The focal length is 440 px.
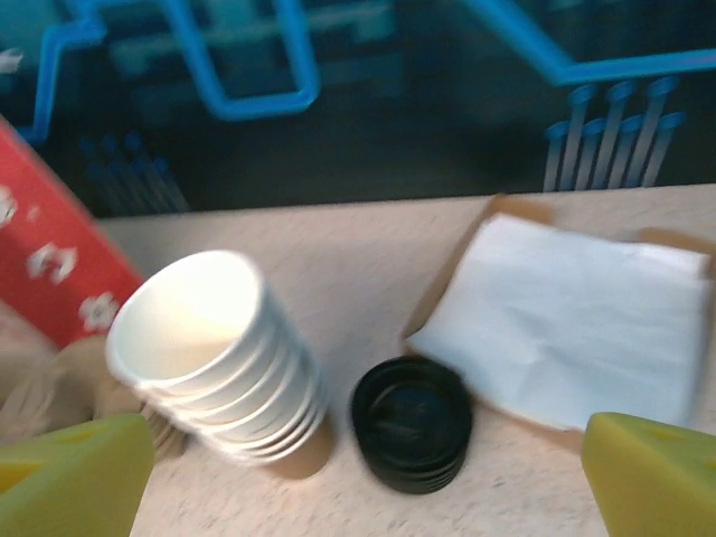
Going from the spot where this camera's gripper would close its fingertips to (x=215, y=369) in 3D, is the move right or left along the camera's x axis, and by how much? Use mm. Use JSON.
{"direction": "left", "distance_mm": 71}

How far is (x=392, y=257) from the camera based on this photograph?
0.514 metres

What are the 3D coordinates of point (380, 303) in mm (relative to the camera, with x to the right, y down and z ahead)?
(23, 33, 471)

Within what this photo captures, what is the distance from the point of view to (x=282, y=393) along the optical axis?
249 mm

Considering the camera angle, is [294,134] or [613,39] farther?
[294,134]

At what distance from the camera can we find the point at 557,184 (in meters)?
0.532

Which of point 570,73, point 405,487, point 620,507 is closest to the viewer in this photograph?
point 620,507

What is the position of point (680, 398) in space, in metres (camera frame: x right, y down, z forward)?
(0.224, 0.088, 0.302)

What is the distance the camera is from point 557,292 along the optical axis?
0.397 meters

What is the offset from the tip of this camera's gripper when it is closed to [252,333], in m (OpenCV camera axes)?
(-0.056, -0.004, 0.128)

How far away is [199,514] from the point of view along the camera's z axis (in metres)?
0.357

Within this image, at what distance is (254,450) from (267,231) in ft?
1.173

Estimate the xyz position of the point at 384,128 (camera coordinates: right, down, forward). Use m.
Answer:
(0.029, -0.169, 0.509)

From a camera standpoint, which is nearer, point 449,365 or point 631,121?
point 449,365

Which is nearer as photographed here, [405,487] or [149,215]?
[405,487]

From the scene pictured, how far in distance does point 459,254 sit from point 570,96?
0.666ft

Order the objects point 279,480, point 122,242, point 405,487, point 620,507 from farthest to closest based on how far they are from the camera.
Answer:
point 122,242 → point 279,480 → point 405,487 → point 620,507

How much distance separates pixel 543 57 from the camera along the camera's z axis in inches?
16.93

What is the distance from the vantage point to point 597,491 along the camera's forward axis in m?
0.089

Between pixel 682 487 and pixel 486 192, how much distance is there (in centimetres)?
51.9

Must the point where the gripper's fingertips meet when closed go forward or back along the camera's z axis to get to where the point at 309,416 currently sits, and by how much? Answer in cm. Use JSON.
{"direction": "forward", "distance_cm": 18.8}

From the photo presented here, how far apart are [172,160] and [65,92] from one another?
14.1cm

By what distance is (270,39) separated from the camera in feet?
1.487

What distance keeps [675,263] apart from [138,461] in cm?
45.8

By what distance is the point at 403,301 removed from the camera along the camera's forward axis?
1.537 feet

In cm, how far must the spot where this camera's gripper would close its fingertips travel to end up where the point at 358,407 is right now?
24.5

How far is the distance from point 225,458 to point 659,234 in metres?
0.450
